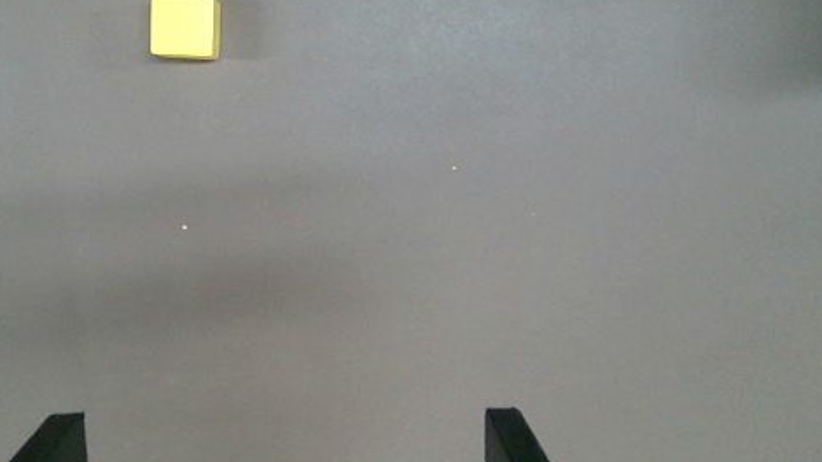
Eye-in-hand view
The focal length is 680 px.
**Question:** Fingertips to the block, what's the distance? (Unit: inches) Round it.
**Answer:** Approx. 17 inches.

